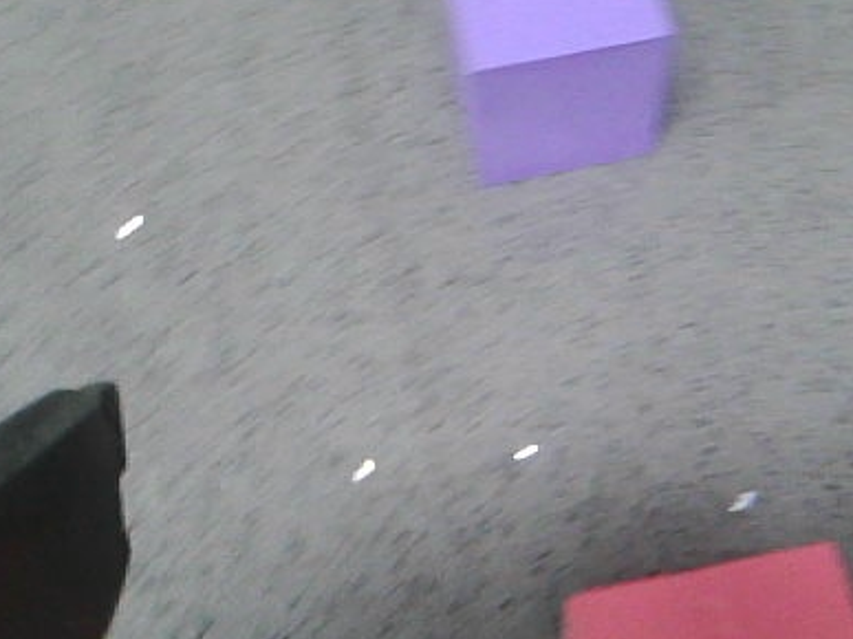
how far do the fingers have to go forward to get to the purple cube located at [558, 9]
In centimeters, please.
22.3

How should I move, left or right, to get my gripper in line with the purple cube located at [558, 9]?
right

